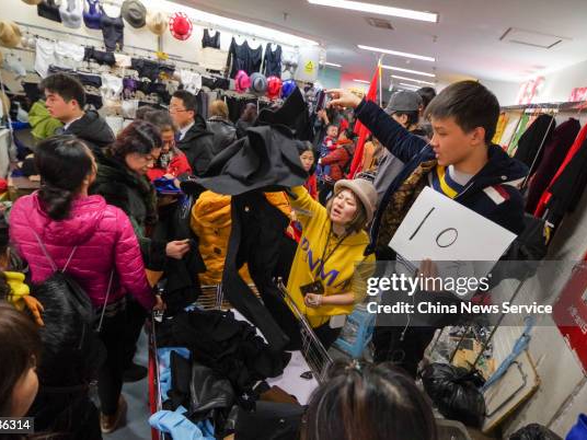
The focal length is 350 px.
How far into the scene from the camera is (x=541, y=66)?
7.11 meters

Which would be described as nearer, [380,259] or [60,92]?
[380,259]

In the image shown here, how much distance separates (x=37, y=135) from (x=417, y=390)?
427 cm

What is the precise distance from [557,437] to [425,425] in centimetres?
168

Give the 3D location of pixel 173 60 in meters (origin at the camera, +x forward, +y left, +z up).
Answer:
(8.09, 2.77, 3.68)

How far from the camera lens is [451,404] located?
2369mm

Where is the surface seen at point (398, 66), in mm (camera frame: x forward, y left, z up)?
(11851, -3537, 5202)

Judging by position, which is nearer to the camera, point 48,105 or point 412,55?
point 48,105

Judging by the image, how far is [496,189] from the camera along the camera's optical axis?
1.43 m

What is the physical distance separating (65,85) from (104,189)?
1265 mm

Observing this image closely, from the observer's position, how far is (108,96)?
258 inches

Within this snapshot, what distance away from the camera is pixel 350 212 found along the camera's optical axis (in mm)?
1695

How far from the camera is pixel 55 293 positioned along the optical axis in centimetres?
132

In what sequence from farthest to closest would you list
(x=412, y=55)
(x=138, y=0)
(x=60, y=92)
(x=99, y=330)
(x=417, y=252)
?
(x=412, y=55), (x=138, y=0), (x=60, y=92), (x=99, y=330), (x=417, y=252)

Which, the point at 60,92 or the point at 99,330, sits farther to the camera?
the point at 60,92

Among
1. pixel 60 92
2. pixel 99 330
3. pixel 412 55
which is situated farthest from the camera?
pixel 412 55

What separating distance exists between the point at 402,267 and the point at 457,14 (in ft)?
15.8

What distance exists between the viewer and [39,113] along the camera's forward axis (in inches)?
148

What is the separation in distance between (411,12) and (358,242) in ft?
16.2

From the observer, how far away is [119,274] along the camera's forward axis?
5.81 ft

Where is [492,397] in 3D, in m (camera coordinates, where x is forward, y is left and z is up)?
(2.69, -1.52, -1.36)

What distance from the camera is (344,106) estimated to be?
5.31ft

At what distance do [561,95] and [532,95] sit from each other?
89.8 inches
